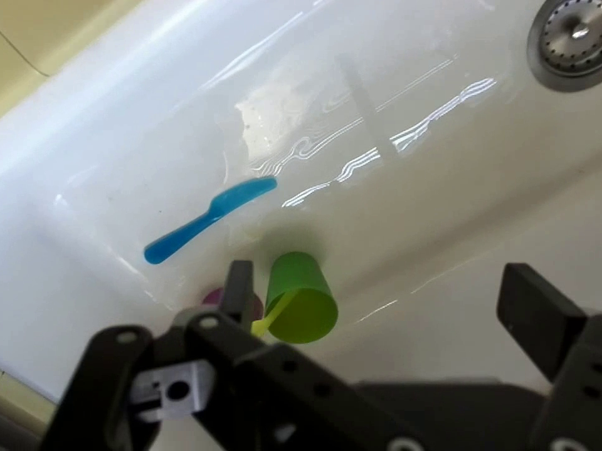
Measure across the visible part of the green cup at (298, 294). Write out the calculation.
Physical size ≈ 9.9 cm
Edge pixels: (291, 252), (307, 342)
Size in pixels = √((307 − 291)² + (342 − 252)²) = 91 px
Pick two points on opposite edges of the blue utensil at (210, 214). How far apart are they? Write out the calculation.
Physical size ≈ 16.8 cm
Edge pixels: (145, 258), (268, 176)
Size in pixels = √((268 − 145)² + (258 − 176)²) = 148 px
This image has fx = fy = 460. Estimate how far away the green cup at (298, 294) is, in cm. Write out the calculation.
Distance = focal length × physical size ÷ size in pixels = 460 × 9.9 ÷ 91 = 50.0 cm
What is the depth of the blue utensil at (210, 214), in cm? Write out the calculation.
Distance = focal length × physical size ÷ size in pixels = 460 × 16.8 ÷ 148 = 52.2 cm
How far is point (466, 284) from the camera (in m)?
0.57
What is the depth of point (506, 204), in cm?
52.1
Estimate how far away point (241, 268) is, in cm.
14.7
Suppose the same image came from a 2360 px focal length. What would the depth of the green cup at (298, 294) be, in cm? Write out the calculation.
Distance = focal length × physical size ÷ size in pixels = 2360 × 9.9 ÷ 91 = 256.7 cm
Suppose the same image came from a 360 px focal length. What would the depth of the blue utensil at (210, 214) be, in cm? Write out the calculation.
Distance = focal length × physical size ÷ size in pixels = 360 × 16.8 ÷ 148 = 40.9 cm
